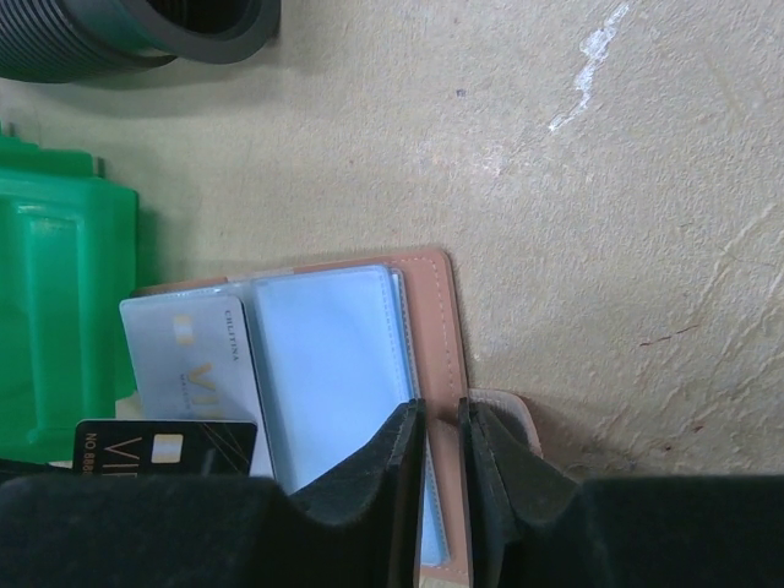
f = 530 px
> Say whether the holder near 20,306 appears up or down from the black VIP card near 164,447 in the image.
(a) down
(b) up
b
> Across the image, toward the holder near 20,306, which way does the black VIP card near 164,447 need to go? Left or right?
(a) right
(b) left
b
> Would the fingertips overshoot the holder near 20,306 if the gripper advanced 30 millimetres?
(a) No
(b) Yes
a
